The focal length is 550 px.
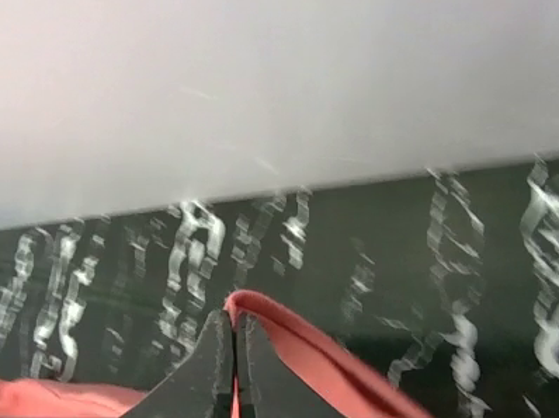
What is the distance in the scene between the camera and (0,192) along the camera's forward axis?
40.3 centimetres

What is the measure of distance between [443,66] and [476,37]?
0.057 feet

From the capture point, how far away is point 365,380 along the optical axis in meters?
0.20

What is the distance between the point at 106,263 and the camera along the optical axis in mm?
413

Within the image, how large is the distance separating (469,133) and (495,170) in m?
0.03

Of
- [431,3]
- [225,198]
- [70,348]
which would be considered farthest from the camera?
[70,348]

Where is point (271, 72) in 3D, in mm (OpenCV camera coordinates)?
(-3, -47, 195)

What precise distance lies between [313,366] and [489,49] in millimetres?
117

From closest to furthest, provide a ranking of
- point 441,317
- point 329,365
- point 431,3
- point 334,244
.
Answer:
point 431,3
point 329,365
point 441,317
point 334,244

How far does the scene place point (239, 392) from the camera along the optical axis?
91 millimetres

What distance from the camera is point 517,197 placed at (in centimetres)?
23.8

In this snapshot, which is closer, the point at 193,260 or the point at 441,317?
the point at 441,317

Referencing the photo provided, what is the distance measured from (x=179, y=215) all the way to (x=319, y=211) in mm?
116

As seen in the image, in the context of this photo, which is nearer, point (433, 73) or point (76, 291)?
point (433, 73)

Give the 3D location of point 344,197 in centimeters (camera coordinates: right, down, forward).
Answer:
(3.4, -0.6, 29.4)

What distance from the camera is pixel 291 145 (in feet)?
0.84

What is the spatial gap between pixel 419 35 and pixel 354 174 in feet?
0.40

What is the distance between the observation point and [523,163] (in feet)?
0.79

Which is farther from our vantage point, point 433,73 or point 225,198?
point 225,198

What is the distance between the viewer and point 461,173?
0.26 metres

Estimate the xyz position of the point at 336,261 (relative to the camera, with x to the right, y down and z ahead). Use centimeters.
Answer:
(2.9, 2.7, 28.4)

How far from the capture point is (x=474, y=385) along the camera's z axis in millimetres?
224

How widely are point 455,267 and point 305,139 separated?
0.284 feet
